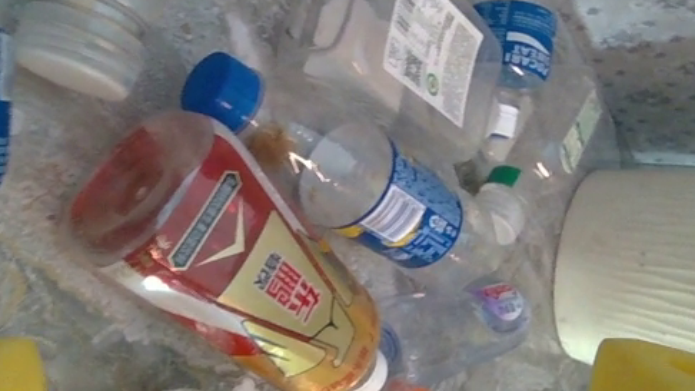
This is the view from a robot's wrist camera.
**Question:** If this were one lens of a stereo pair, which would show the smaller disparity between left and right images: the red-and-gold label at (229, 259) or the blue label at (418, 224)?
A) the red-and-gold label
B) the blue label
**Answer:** B

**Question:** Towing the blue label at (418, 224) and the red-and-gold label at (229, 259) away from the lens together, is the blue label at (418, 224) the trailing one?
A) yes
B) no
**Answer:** B

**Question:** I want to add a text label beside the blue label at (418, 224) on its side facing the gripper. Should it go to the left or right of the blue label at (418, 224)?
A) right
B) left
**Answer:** B

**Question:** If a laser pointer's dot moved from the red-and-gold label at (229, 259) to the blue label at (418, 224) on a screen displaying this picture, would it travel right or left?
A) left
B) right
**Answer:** B

